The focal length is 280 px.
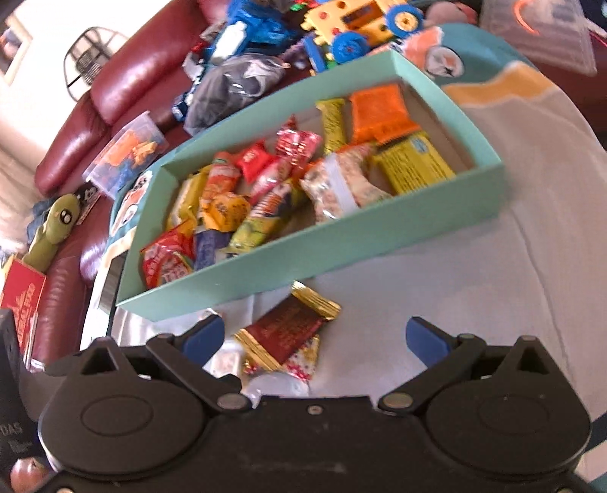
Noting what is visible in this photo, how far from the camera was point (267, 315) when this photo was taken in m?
0.217

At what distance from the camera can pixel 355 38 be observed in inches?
15.29

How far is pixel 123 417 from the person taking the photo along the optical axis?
1.65 inches

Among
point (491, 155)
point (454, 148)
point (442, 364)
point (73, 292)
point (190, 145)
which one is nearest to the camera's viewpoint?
point (442, 364)

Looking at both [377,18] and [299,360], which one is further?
[377,18]

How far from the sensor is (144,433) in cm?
4.0

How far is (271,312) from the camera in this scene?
21.9 centimetres

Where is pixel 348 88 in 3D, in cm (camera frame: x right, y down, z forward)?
(4.4, -20.7, 31.5)

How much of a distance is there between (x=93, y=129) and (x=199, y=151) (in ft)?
3.938

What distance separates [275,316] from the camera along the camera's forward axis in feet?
0.705

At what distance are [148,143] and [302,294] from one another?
0.792m

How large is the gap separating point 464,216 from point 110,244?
61.7 centimetres

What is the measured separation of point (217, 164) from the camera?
353 millimetres

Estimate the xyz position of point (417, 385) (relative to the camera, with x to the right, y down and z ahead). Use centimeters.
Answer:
(2.5, 3.3, 6.1)

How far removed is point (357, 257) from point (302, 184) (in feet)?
0.254

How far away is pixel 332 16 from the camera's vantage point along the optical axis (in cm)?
37.1

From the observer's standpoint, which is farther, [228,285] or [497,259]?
[228,285]

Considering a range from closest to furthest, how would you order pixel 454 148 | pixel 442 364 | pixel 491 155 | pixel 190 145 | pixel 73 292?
pixel 442 364 < pixel 491 155 < pixel 454 148 < pixel 190 145 < pixel 73 292

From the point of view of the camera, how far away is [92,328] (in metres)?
0.381

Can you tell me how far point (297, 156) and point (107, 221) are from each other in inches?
32.63

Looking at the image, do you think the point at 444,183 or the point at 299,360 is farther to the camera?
the point at 299,360

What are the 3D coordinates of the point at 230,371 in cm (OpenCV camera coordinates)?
(-6.6, 9.5, 20.2)

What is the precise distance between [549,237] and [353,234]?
0.499ft
